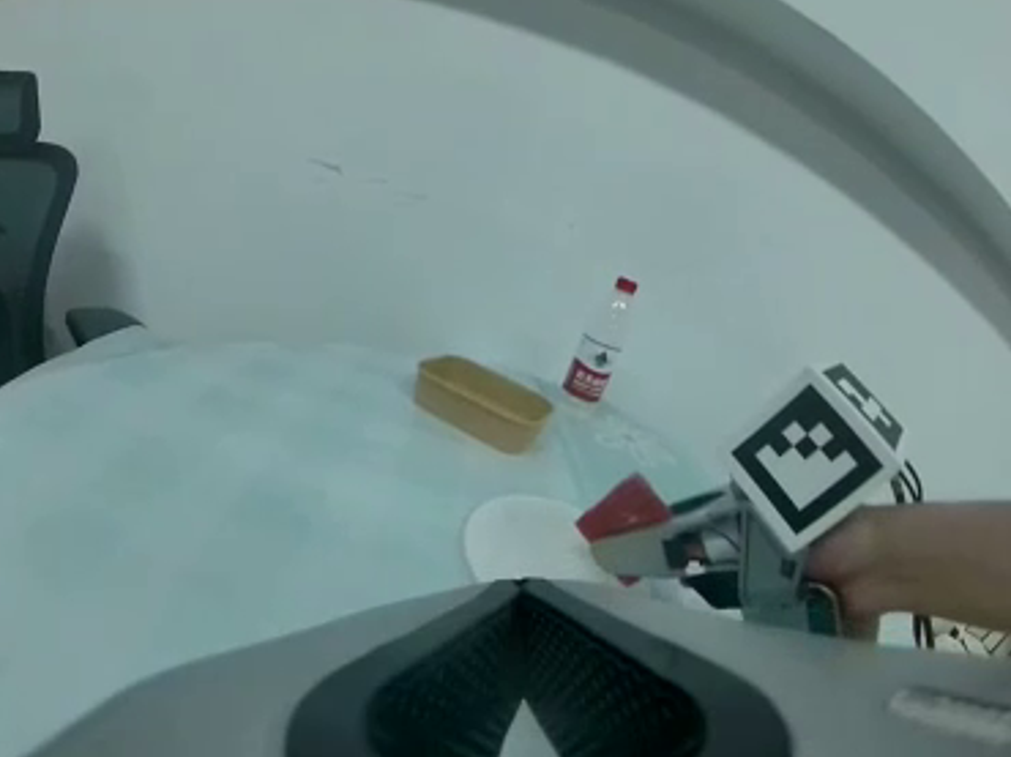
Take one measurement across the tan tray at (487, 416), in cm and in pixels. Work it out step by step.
Physical size ≈ 15.0 cm
Edge pixels: (418, 372), (536, 430)
Apparent size = √((536 - 418)² + (430 - 372)²) = 131 px
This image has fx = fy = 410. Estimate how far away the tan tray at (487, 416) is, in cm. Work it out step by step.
Depth = focal length × physical size / apparent size = 410 × 15.0 / 131 = 46.9 cm
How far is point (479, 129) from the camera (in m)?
0.646
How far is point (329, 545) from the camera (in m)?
0.251
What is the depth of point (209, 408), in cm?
32.1
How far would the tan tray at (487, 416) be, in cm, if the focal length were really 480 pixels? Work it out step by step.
Depth = focal length × physical size / apparent size = 480 × 15.0 / 131 = 55.0 cm
